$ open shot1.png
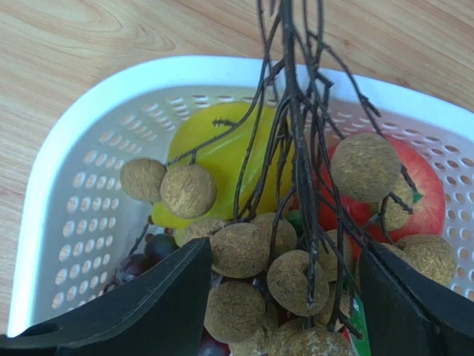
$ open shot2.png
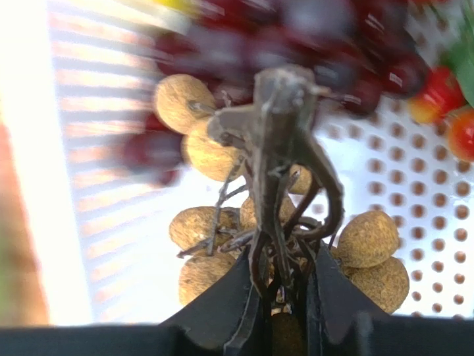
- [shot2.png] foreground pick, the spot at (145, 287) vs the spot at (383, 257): spot at (383, 257)
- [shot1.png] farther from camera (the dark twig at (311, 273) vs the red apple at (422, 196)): red apple
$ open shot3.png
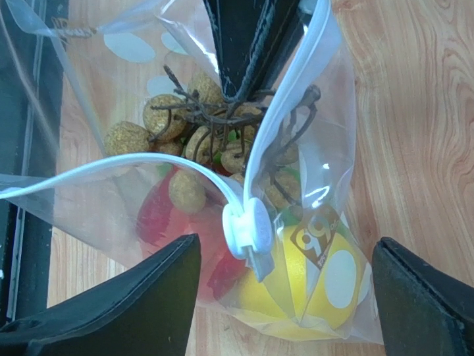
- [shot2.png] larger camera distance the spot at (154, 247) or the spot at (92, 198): spot at (154, 247)
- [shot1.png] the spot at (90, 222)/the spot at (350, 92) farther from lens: spot at (90, 222)
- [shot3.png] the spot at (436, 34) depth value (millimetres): 392
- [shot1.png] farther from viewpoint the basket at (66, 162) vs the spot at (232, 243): basket at (66, 162)
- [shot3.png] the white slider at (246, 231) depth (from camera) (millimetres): 121
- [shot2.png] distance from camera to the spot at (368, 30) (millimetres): 154
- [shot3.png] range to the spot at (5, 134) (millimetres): 430
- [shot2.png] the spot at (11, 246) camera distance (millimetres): 360
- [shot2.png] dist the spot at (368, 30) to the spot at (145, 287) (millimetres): 171
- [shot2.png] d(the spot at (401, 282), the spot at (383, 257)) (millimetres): 11
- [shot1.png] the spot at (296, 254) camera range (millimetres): 157
